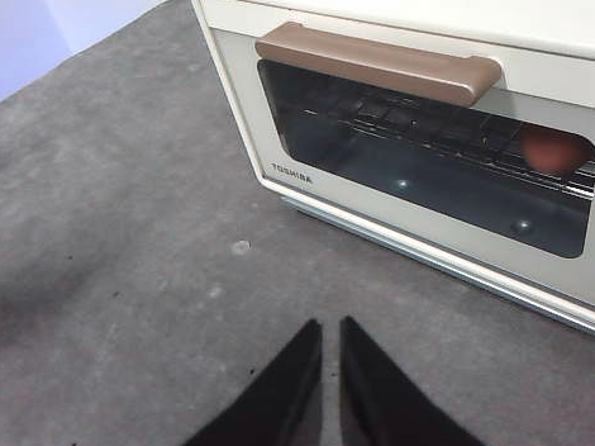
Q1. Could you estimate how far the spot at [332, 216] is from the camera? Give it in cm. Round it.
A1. 45 cm

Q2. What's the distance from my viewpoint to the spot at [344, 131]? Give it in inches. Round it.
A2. 20 in

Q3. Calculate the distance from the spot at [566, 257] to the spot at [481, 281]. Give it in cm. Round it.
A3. 7 cm

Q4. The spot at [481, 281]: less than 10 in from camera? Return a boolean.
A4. False

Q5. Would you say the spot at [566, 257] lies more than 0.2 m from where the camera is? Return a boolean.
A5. True

